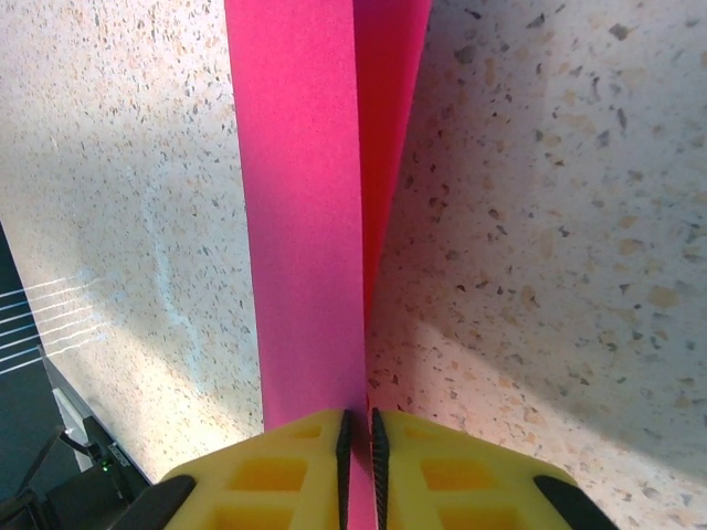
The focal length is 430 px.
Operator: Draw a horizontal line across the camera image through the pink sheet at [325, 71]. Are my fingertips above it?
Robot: no
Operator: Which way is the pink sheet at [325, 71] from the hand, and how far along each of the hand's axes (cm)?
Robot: 0.6 centimeters to the left, then 7.0 centimeters up, then 0.9 centimeters forward
